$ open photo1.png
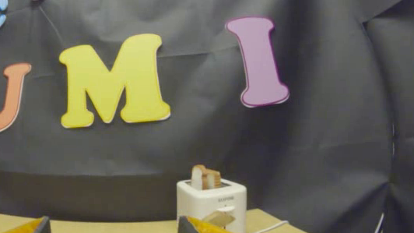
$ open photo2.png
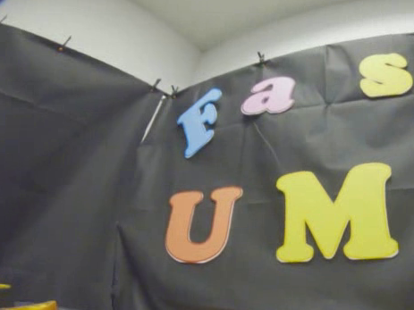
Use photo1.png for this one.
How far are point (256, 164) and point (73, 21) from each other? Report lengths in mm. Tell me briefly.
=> approx 842mm
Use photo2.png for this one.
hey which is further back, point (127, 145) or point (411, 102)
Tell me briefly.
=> The more distant is point (127, 145).
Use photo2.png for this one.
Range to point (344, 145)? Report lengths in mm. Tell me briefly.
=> 857mm or so.
